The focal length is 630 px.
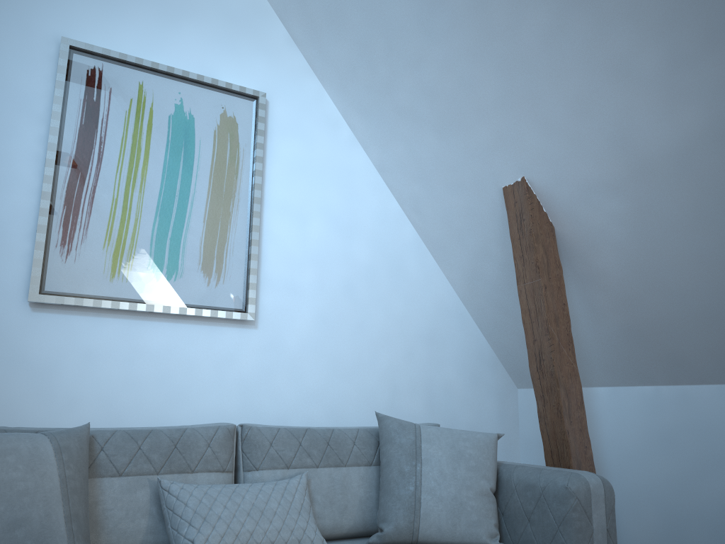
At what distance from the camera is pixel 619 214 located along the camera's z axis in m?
2.64

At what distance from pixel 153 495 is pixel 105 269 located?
108 cm

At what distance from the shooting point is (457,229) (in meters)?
3.39

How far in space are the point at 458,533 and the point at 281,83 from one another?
7.76 ft

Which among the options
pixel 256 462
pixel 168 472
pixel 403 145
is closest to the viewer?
pixel 168 472

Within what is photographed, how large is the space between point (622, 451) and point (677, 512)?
1.21ft

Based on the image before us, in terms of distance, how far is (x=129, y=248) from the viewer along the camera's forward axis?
109 inches

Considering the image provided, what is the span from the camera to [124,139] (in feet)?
9.32

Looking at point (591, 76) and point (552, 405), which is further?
point (552, 405)

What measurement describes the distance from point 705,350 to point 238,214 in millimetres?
2210

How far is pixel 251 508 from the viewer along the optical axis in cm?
201

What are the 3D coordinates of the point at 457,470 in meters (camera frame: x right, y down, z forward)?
(0.35, 0.74, 2.34)

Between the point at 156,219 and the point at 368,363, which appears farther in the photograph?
the point at 368,363

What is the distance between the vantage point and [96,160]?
2.76 metres

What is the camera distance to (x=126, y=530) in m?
1.95

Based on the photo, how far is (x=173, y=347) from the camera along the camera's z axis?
2.82 m

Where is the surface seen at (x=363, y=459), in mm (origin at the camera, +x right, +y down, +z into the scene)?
(4, 738, 2474)

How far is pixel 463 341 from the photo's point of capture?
3682 mm

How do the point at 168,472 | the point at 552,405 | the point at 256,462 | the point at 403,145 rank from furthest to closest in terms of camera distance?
the point at 403,145, the point at 552,405, the point at 256,462, the point at 168,472

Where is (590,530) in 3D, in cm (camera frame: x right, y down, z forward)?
(79, 89, 217)

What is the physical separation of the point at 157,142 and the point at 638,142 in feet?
6.81

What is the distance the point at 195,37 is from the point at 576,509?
2718 mm

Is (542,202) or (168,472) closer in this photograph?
(168,472)
